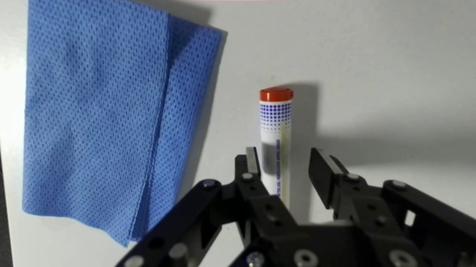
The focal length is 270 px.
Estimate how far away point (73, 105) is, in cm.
20.5
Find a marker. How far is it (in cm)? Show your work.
Location: (275, 95)
Edges: (261, 147), (290, 147)
Apparent size = 290 - 261 = 29 px
Actual size ~ 1.8 cm
Distance from the camera = focal length * actual size / apparent size = 270 * 1.8 / 29 = 16.8 cm
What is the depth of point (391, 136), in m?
0.18
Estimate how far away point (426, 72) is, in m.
0.17
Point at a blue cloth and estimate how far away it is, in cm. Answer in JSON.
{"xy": [121, 58], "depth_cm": 18.4}
